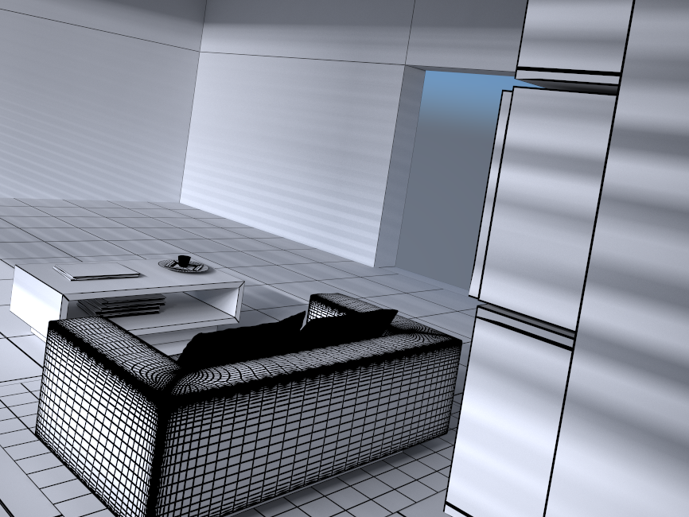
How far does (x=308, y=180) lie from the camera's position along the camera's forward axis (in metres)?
8.40

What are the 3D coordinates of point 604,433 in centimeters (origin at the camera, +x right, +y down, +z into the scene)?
(36, 24, 99)

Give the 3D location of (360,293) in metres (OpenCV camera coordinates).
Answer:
(0.15, 0.31, 6.47)

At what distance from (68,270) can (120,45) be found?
19.2 ft

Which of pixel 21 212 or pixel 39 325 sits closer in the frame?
pixel 39 325

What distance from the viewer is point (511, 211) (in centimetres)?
128

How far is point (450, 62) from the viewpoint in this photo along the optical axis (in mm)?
6892

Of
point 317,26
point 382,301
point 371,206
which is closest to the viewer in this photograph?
point 382,301

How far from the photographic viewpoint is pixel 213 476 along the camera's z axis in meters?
2.50

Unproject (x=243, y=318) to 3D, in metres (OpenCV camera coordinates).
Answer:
(-0.73, 0.43, 5.17)

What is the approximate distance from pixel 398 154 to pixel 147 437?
18.4 ft

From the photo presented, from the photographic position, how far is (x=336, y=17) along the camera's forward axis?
7.98 m

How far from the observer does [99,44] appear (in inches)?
350

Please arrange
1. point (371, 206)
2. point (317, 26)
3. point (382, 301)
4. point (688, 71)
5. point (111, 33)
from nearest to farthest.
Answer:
point (688, 71), point (382, 301), point (371, 206), point (317, 26), point (111, 33)

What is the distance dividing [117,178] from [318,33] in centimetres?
347

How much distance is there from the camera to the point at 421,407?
332 cm

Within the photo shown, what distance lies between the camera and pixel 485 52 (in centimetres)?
660

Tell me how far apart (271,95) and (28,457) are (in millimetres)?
6575

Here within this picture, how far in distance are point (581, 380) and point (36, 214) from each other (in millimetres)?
7840

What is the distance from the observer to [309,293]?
6.17m

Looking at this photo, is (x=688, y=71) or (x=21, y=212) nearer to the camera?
(x=688, y=71)

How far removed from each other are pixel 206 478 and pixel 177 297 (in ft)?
8.41
